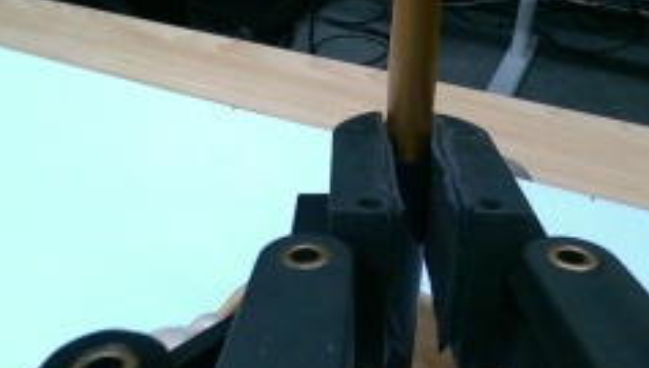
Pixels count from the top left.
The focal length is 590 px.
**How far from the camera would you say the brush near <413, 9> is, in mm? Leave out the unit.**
91

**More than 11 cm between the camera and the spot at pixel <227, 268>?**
Yes

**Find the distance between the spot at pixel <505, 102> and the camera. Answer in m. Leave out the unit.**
0.37

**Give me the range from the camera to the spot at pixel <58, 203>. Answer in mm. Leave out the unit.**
298

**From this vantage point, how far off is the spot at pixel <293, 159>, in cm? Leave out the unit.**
31

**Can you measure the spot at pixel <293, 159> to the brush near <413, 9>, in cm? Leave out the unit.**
22

